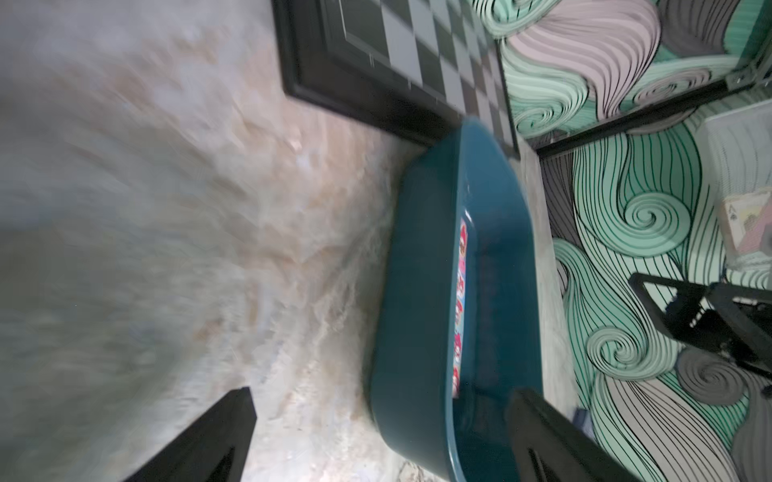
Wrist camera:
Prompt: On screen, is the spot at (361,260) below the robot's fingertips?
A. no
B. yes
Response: A.

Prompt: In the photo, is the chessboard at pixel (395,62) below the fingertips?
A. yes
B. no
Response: B.

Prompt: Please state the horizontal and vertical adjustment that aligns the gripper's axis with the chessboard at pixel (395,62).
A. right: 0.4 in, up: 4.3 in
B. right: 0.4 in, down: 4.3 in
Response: A.

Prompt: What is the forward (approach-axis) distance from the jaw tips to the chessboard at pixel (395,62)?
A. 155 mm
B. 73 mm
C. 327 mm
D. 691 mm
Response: A.

